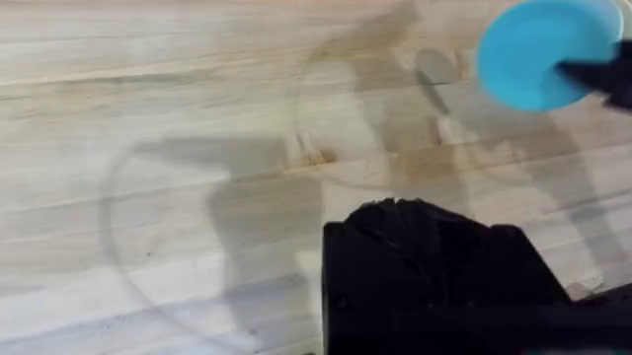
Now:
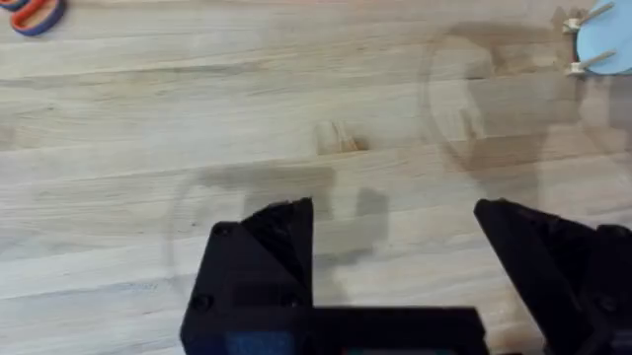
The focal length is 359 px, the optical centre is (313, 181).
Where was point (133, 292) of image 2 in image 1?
[82, 335]
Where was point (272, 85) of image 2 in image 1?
[229, 95]
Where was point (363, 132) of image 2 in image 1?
[330, 144]
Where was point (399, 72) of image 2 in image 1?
[365, 78]
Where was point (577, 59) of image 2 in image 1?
hidden
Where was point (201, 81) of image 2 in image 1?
[148, 92]
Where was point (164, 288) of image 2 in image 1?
[119, 327]
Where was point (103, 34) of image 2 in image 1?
[19, 37]
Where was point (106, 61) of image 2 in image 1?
[26, 71]
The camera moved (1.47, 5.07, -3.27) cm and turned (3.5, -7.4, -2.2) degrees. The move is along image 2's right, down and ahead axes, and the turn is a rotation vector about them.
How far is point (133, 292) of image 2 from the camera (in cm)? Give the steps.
Same point in image 1: (82, 335)
Lens distortion: small
With the camera's turn undone = (82, 335) rotated by (-3.5, 7.4, 2.2) degrees = (132, 342)
Shift in y = 342 - 292 = 50 px
Pixels from centre = 342 - 181 = 161 px
Depth = (focal length * move down - pixels from centre * move ahead) / shift = (359 * 5.07 - 161 * (-3.27)) / 50 = (1820.13 - (-526.47)) / 50 = 2346.6 / 50 = 46.9 cm
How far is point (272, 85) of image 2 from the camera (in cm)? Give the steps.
Same point in image 1: (229, 95)
Lens distortion: small
With the camera's turn undone = (229, 95) rotated by (-3.5, 7.4, 2.2) degrees = (280, 117)
Shift in y = 117 - 85 = 32 px
Pixels from centre = 117 - 181 = -64 px
Depth = (focal length * move down - pixels from centre * move ahead) / shift = (359 * 5.07 - (-64) * (-3.27)) / 32 = (1820.13 - 209.28) / 32 = 1610.85 / 32 = 50.3 cm
